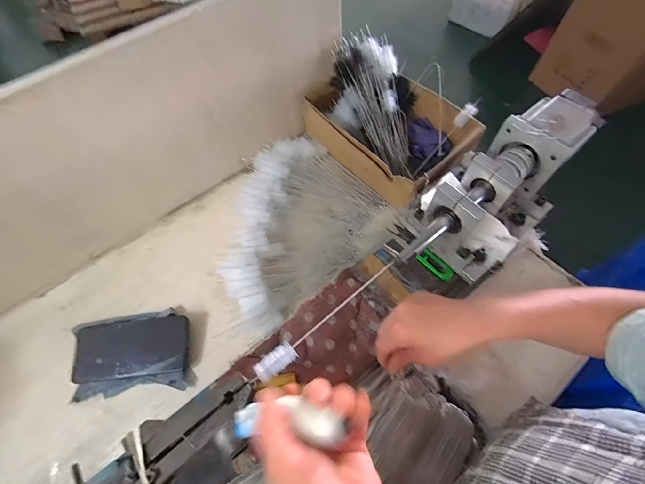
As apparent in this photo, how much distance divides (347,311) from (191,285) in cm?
27.2

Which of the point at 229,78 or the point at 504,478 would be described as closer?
the point at 504,478

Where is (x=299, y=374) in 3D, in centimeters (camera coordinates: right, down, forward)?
(-2.9, 16.4, 38.5)

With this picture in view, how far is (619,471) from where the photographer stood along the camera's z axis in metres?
0.192

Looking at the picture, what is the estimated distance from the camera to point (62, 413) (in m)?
0.427

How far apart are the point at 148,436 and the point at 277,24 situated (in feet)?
1.881

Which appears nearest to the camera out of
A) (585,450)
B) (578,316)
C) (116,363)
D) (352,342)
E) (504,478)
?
(585,450)

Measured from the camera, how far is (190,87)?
1.506ft

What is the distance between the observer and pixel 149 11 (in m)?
2.130

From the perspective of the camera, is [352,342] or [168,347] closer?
[352,342]

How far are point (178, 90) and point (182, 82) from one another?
0.046 ft

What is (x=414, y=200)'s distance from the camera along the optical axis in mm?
467

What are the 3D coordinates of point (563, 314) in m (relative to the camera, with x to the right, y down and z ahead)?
(0.230, 0.069, 0.295)

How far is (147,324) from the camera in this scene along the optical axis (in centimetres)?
45.4

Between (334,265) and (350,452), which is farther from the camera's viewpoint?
(334,265)

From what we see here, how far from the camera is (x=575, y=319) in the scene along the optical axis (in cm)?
29.4

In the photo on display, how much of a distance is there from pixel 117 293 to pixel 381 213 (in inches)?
18.29

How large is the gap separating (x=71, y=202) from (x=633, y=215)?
1920mm

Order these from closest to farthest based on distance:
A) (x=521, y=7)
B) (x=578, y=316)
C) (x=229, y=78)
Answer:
(x=578, y=316)
(x=229, y=78)
(x=521, y=7)

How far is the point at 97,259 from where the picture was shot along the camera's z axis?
1.746 feet

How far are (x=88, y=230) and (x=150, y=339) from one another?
0.212 meters

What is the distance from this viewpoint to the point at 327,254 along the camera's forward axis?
1.703 feet

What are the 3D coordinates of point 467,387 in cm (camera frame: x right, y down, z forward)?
(19.8, 19.9, 42.4)
